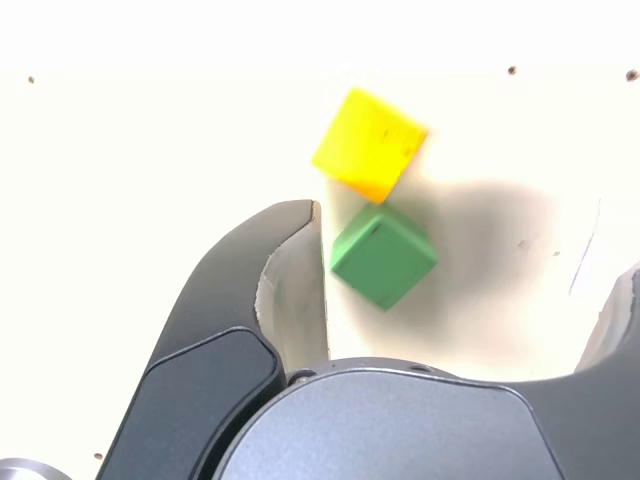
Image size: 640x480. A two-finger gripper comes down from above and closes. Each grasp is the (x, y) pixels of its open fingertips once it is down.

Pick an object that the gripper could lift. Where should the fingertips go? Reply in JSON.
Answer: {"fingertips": [[314, 108], [416, 169]]}

